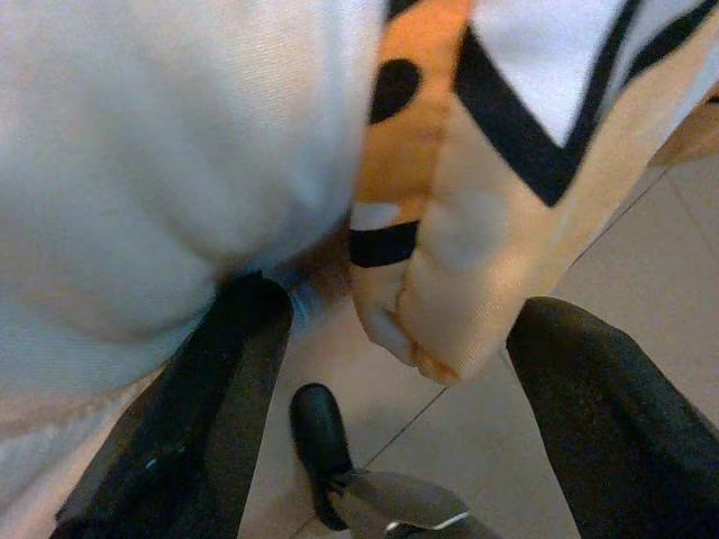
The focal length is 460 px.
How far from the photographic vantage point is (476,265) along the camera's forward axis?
69 millimetres

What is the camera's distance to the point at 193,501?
0.203 feet

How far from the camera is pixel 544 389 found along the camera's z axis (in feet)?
0.281

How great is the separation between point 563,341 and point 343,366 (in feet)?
1.791

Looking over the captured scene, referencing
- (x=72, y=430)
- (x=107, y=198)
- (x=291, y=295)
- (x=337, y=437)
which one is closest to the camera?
(x=107, y=198)

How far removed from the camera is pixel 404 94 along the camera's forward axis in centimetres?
6.2

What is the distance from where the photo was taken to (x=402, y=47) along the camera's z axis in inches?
2.37

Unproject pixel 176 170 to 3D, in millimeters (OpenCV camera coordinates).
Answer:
(-25, -13, 61)

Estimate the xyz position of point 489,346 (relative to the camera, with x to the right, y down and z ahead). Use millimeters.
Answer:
(22, 13, 78)

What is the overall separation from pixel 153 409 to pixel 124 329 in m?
0.017

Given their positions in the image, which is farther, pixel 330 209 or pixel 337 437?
pixel 337 437

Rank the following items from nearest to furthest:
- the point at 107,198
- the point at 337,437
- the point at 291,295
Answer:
the point at 107,198 → the point at 291,295 → the point at 337,437

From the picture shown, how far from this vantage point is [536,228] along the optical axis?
6.7cm

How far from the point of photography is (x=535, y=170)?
62 mm

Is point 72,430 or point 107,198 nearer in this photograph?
point 107,198

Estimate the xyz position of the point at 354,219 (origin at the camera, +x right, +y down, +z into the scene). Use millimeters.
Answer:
(-1, -8, 74)

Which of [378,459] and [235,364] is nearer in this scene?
[235,364]

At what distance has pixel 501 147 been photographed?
0.199 feet

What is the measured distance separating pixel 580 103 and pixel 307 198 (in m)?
0.041

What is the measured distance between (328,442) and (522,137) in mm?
572

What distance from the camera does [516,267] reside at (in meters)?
0.069

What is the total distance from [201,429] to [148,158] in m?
0.037
